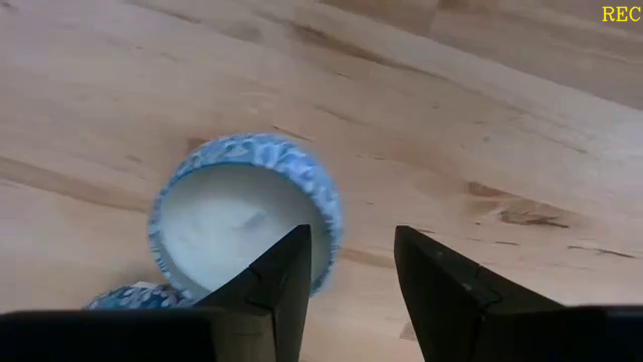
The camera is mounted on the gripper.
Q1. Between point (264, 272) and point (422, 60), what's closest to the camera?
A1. Point (264, 272).

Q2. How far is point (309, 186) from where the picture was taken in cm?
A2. 9.8cm.

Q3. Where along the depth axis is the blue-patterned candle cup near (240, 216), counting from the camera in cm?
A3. 10.8cm.

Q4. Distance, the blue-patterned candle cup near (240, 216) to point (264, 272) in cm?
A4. 4.2cm.

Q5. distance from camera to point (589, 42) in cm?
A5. 11.5cm.

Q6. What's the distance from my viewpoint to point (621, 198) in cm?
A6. 13.8cm.

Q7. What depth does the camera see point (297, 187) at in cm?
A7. 9.8cm.

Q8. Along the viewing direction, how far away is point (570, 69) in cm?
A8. 11.8cm.

